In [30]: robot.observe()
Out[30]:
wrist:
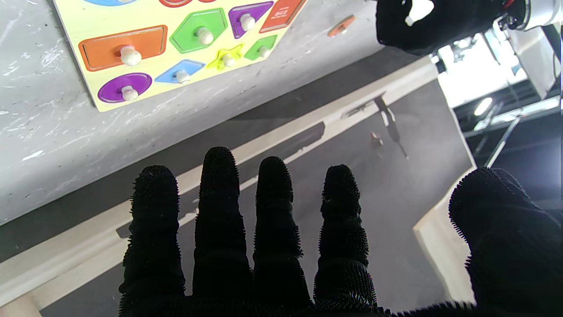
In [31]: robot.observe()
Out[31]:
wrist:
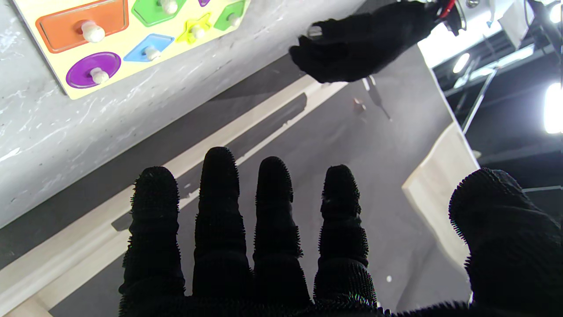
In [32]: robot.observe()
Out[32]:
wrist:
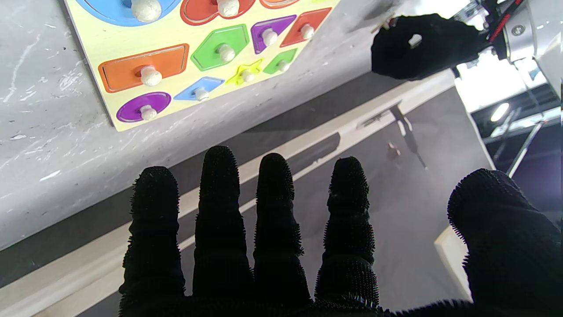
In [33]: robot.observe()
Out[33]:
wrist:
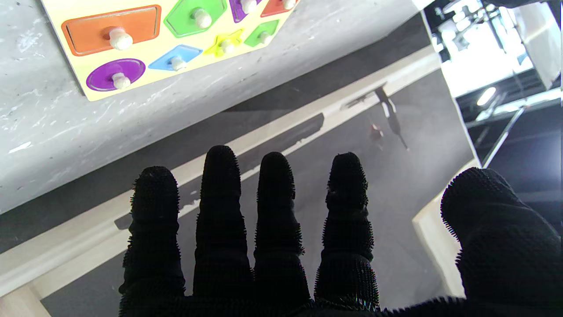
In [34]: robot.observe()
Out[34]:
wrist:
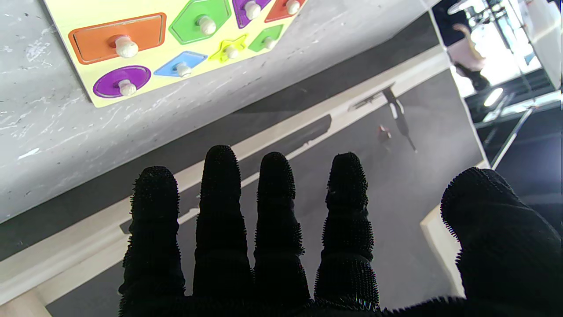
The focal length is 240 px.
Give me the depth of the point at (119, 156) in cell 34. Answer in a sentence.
The point at (119, 156) in cell 34 lies at roughly 41.9 centimeters from the camera.

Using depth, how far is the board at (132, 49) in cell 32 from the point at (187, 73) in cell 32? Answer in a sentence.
The point at (187, 73) in cell 32 lies at a distance from the board at (132, 49) in cell 32 of about 6.1 centimeters.

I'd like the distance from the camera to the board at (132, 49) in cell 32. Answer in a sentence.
The camera sees the board at (132, 49) in cell 32 at a depth of 14.6 centimeters.

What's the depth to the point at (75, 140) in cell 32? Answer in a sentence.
Along the camera's viewing axis, the point at (75, 140) in cell 32 is 21.4 centimeters out.

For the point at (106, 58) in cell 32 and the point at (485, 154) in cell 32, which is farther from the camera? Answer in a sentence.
Between the point at (485, 154) in cell 32 and the point at (106, 58) in cell 32, the one that lies farther from the camera is the point at (485, 154) in cell 32.

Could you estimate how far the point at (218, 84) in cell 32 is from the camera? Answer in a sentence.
The distance from the camera to the point at (218, 84) in cell 32 comes out to 25.6 centimeters.

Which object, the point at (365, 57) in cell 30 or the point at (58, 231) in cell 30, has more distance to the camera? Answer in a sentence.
When the point at (365, 57) in cell 30 and the point at (58, 231) in cell 30 are compared by camera distance, the farther is the point at (365, 57) in cell 30.

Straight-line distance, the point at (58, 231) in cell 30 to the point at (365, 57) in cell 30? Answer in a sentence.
The point at (365, 57) in cell 30 lies at a distance from the point at (58, 231) in cell 30 of about 96.6 centimeters.

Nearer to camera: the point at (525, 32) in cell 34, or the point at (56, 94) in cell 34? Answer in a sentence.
From the camera's viewpoint, the closer of the point at (525, 32) in cell 34 and the point at (56, 94) in cell 34 is the point at (56, 94) in cell 34.

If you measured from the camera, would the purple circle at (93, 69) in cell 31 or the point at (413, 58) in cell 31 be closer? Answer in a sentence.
Looking at the purple circle at (93, 69) in cell 31 and the point at (413, 58) in cell 31, what sits nearer the lens is the purple circle at (93, 69) in cell 31.

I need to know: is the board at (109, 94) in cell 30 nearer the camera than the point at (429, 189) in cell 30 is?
Yes.

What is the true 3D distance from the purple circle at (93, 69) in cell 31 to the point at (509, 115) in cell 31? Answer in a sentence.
In the real scene, the purple circle at (93, 69) in cell 31 and the point at (509, 115) in cell 31 are separated by 517.3 centimeters, point to point.

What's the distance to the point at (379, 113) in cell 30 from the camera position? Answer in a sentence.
The point at (379, 113) in cell 30 sits 85.0 centimeters from the camera.

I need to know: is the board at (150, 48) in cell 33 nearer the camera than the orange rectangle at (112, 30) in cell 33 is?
No.

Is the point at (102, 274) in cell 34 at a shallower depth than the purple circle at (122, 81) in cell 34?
No.

